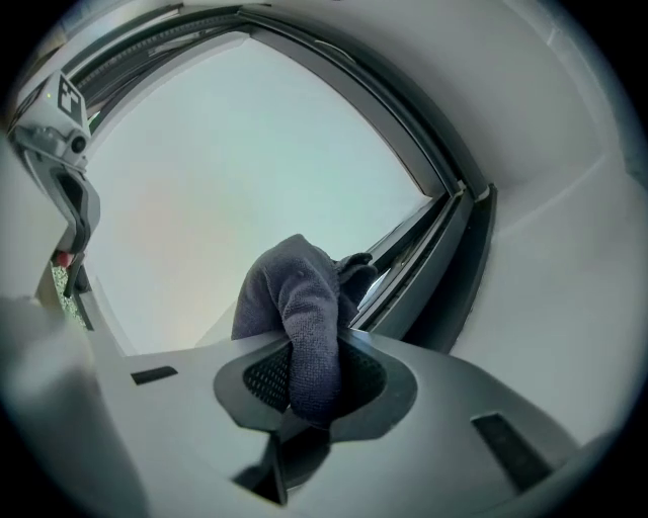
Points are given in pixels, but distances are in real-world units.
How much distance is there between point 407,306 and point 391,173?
26.9 centimetres

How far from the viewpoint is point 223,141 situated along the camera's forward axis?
21.5 centimetres

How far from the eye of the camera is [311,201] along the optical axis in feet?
0.82

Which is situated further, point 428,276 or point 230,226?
point 230,226

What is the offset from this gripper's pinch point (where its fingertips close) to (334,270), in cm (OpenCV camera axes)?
(1.5, -4.1, 0.2)

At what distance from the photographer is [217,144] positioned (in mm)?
213

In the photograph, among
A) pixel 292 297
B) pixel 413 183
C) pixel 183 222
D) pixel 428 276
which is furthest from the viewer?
pixel 413 183

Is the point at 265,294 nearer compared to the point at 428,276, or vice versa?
the point at 265,294

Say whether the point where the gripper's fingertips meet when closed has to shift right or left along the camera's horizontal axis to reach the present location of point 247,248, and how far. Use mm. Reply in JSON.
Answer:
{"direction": "left", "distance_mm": 113}

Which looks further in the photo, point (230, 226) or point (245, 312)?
point (230, 226)

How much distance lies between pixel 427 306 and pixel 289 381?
13.6 centimetres

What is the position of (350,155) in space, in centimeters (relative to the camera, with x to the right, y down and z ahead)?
(5.3, -19.0, 26.0)

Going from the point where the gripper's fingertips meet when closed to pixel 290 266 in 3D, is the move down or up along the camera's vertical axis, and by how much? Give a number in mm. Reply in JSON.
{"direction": "up", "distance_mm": 45}

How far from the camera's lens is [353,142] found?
0.852 ft

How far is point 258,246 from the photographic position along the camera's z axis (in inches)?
9.12

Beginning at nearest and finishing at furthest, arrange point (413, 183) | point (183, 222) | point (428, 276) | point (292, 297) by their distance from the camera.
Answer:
1. point (292, 297)
2. point (428, 276)
3. point (183, 222)
4. point (413, 183)

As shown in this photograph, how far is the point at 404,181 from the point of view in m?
0.28

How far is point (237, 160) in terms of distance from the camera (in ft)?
0.73

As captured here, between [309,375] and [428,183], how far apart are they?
35.8 centimetres

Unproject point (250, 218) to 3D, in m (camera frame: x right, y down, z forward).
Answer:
(-0.117, -0.059, 0.230)

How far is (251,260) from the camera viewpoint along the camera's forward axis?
22.8 cm

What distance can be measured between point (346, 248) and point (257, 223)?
0.505ft

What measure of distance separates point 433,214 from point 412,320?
8.04 inches

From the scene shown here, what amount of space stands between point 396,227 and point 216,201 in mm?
321

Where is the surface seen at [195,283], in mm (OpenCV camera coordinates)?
(-208, 48, 205)

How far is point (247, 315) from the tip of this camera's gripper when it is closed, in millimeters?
54

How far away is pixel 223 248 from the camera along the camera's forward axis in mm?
219
